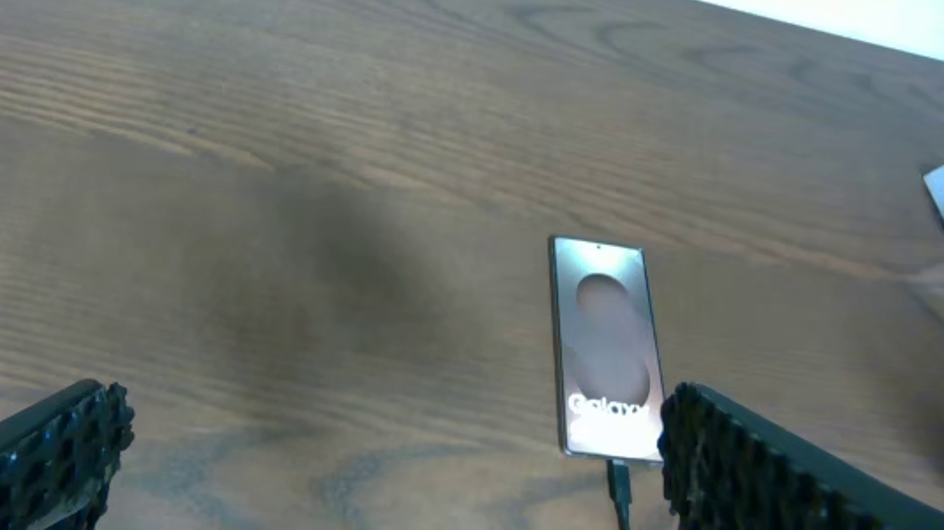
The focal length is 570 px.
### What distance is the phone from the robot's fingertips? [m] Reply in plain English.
0.351 m.

